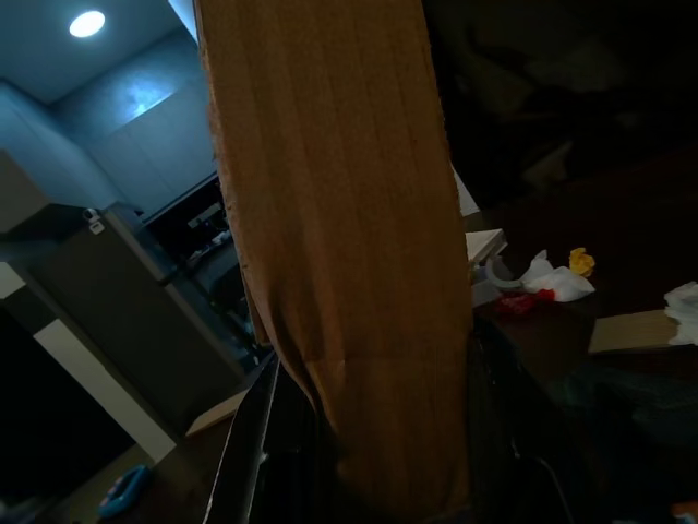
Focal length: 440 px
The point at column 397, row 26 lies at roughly 7.9cm from the camera.
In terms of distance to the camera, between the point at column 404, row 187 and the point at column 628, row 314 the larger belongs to the point at column 628, row 314.
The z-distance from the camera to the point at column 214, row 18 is 7.4cm.
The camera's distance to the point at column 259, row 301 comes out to 7.4cm.
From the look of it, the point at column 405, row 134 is 7.8cm from the camera.
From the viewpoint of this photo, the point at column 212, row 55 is 7.4cm away.
